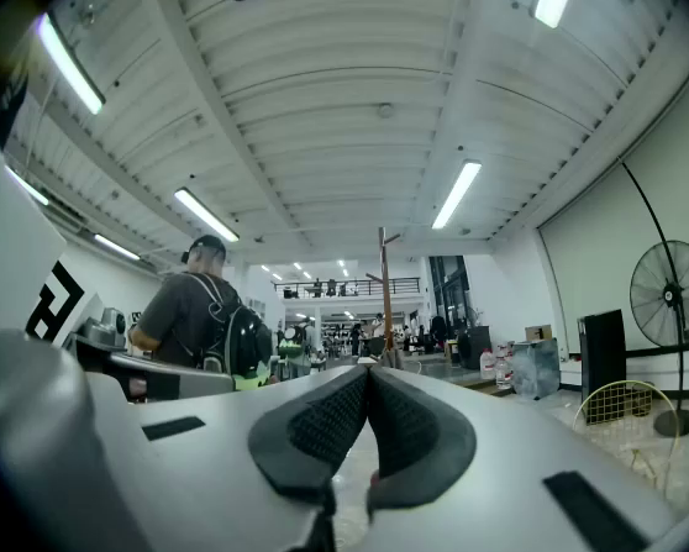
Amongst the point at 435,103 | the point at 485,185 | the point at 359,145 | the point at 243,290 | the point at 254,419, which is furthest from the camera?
the point at 243,290

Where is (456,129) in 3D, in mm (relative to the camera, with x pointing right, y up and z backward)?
(1183, 1627, -1498)

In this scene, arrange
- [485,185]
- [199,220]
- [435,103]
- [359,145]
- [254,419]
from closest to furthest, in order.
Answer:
[254,419] < [435,103] < [359,145] < [485,185] < [199,220]

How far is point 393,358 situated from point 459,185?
2.079 m

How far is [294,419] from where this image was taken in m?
0.060

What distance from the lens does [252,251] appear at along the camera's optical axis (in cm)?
439.7

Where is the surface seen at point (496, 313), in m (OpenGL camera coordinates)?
(3.518, -0.894, -3.477)

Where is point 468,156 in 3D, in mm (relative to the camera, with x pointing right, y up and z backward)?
(1529, 1526, -1794)

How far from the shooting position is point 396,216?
10.406 ft

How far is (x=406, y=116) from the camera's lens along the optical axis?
1489mm

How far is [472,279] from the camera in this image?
440.3 centimetres

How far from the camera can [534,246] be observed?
237.0 centimetres

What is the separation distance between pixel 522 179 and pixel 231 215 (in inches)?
194.77

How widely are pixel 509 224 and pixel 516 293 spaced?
57.51 inches

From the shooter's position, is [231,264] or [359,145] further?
[231,264]

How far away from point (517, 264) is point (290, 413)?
4438mm

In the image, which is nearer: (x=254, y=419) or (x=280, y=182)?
(x=254, y=419)

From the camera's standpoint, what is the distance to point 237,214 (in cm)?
307.9

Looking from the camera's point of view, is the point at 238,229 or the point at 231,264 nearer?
the point at 238,229

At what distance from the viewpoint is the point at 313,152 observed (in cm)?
199.2

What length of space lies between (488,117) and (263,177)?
9.284 ft

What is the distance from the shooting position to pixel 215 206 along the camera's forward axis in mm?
2842

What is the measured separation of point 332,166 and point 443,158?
55.96 inches
